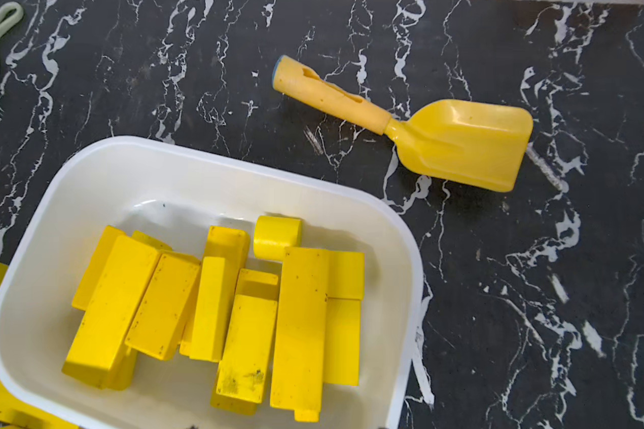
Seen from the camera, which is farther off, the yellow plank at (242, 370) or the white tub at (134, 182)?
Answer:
white tub
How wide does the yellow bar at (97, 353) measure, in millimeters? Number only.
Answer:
29
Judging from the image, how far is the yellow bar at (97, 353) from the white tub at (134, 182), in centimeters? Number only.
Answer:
11.7
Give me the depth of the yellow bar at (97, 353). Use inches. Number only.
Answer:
8.5
